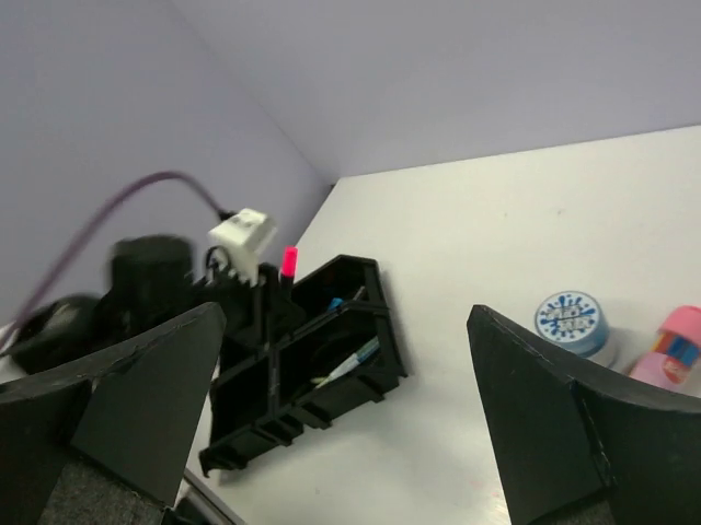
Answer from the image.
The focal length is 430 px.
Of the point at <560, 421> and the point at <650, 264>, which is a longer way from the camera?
The point at <650, 264>.
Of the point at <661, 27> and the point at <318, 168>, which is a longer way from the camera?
The point at <318, 168>.
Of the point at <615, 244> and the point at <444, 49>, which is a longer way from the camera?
The point at <444, 49>.
